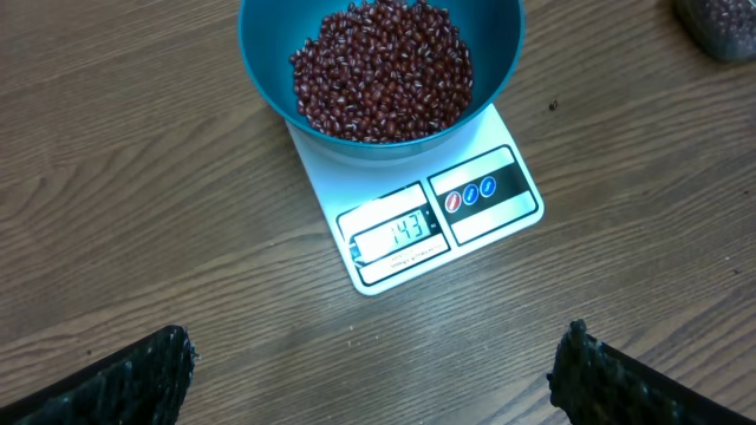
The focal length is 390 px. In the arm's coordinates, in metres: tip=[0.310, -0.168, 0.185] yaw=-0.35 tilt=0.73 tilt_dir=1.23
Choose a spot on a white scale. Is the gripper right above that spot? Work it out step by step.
White scale: at (418, 210)
Spot straight below the gripper: (381, 330)
Offset right in the picture ≈ 0.027 m
Offset up in the picture ≈ 0.084 m
Picture right, in the arm's axes = (cos(yaw), sin(yaw)) = (cos(-0.35), sin(-0.35)) = (0.939, -0.343)
Picture up, in the arm's axes = (-sin(yaw), cos(yaw)) = (0.343, 0.939)
Move = offset right * picture right + offset up * picture up = 0.027 * (0.939, -0.343) + 0.084 * (0.343, 0.939) = (0.054, 0.070) m
New position = tip + move = (0.310, -0.168) + (0.054, 0.070) = (0.364, -0.098) m
Length of the move = sqrt(0.054^2 + 0.070^2) = 0.088 m
Lined up (within 0.02 m)? 0.088 >= 0.02, so no
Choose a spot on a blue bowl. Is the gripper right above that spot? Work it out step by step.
Blue bowl: at (279, 23)
Spot straight below the gripper: (381, 330)
Offset right in the picture ≈ -0.070 m
Offset up in the picture ≈ 0.200 m
Picture right, in the arm's axes = (cos(yaw), sin(yaw)) = (cos(-0.35), sin(-0.35)) = (0.939, -0.343)
Picture up, in the arm's axes = (-sin(yaw), cos(yaw)) = (0.343, 0.939)
Move = offset right * picture right + offset up * picture up = -0.070 * (0.939, -0.343) + 0.200 * (0.343, 0.939) = (0.003, 0.212) m
New position = tip + move = (0.310, -0.168) + (0.003, 0.212) = (0.313, 0.044) m
Length of the move = sqrt(0.003^2 + 0.212^2) = 0.212 m
Lined up (within 0.02 m)? 0.212 >= 0.02, so no
